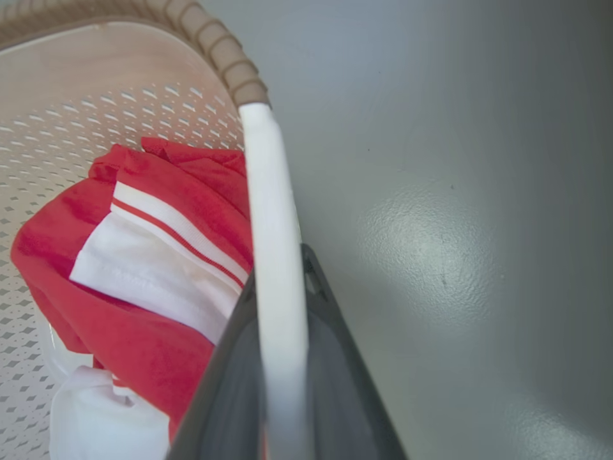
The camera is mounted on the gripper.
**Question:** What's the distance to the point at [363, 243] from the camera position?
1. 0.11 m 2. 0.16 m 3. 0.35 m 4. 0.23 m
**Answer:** 4

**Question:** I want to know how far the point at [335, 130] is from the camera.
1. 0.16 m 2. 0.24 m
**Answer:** 2

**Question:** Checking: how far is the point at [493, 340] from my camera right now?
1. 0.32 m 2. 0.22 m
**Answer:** 2

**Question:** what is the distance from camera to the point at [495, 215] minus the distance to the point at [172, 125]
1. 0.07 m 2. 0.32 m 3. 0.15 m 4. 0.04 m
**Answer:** 4

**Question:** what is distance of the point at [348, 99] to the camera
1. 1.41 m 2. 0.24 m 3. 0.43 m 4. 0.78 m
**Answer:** 2

